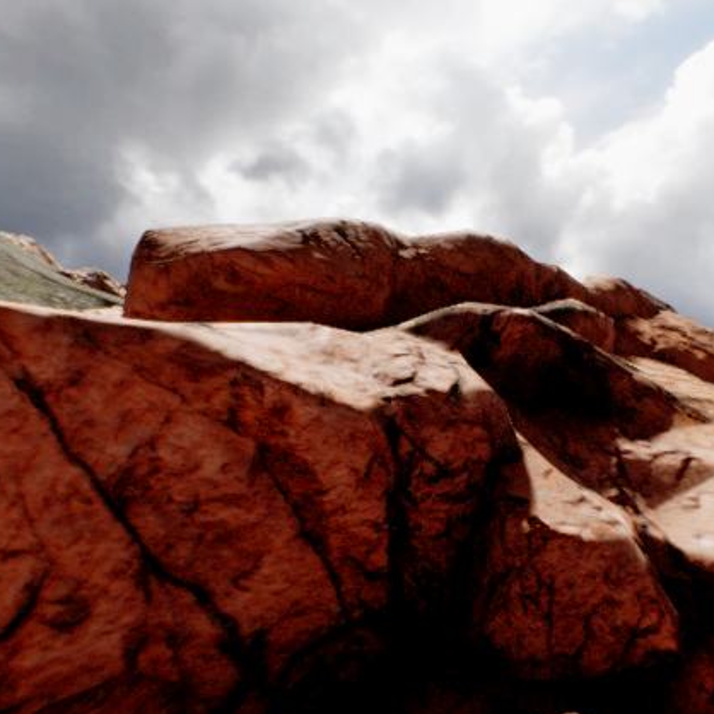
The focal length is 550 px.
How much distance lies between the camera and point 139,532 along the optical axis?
12.5 metres

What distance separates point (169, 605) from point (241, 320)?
13.6 meters

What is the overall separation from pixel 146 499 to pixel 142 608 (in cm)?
240

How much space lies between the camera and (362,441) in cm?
1471

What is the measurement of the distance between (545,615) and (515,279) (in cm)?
1789

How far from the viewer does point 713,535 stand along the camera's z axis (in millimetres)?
14517

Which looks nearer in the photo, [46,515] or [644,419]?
[46,515]

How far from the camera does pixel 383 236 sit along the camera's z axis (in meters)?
27.5

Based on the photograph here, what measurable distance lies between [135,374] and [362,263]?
13.9 metres

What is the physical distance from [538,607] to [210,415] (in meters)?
9.62

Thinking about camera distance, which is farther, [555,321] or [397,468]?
[555,321]

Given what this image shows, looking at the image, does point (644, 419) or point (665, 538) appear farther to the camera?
point (644, 419)

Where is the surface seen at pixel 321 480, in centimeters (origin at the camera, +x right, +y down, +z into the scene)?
(-85, 323, 1405)

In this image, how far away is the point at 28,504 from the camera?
1131 cm

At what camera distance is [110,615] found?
467 inches

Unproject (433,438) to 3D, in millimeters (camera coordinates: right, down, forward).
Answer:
(2328, 2454, 16053)

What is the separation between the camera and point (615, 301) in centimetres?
3261

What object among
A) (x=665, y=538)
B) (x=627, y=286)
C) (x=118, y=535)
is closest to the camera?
(x=118, y=535)

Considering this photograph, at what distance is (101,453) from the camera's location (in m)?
12.4

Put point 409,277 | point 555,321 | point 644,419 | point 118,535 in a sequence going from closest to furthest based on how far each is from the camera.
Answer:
point 118,535, point 644,419, point 555,321, point 409,277

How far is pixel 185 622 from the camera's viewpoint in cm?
1277

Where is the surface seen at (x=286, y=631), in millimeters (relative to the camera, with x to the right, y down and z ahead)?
(-1784, 7076, 13757)

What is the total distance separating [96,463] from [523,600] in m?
10.7
